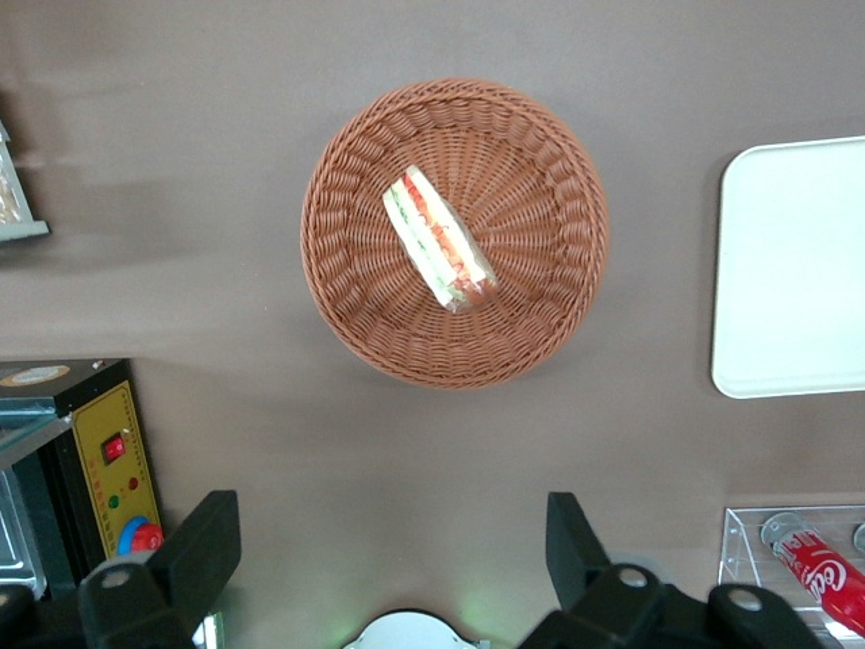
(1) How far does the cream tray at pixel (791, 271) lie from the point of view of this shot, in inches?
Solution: Depth: 21.5 in.
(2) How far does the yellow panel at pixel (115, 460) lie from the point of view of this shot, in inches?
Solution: Depth: 22.7 in.
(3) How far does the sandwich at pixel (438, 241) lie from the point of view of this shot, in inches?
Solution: Depth: 18.1 in.
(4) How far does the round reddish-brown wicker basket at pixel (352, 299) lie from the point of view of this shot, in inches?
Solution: Depth: 21.8 in.
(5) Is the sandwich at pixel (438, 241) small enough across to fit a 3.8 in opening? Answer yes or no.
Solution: Yes
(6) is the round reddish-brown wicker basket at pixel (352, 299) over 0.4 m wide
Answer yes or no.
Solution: No
